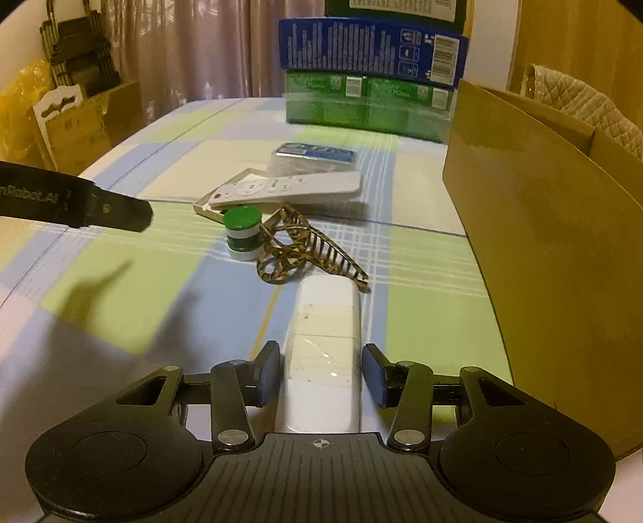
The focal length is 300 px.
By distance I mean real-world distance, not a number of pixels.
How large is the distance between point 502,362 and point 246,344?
162mm

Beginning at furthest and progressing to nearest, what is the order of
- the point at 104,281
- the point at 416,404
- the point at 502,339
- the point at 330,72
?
the point at 330,72
the point at 104,281
the point at 502,339
the point at 416,404

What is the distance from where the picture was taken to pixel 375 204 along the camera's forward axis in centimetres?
28.4

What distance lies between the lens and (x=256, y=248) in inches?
8.71

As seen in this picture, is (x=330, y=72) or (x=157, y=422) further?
(x=330, y=72)

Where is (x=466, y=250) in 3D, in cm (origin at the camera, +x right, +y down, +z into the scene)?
(12.7, -2.5, 24.2)

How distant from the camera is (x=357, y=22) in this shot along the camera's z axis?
0.308 metres

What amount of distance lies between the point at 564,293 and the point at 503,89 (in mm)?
650

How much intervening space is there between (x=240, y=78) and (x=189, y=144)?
1.170 metres

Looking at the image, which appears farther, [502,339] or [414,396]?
[502,339]

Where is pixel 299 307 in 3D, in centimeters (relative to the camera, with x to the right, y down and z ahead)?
(-1.2, 1.6, 16.5)

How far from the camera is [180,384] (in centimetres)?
7.9

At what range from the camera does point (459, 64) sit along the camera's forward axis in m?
0.317

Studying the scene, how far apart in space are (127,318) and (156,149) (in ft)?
1.154

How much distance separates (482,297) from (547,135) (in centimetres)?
12.7

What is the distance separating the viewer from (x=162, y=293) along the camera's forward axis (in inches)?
7.84

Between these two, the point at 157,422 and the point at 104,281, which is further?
the point at 104,281

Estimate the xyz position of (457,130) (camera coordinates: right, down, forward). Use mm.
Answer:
(143, -156, 266)

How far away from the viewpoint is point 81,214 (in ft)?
0.318

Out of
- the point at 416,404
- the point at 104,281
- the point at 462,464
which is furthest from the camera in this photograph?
the point at 104,281

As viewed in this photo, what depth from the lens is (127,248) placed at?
0.236 meters

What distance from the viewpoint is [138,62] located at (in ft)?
3.787

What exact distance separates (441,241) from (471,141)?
3.96 inches
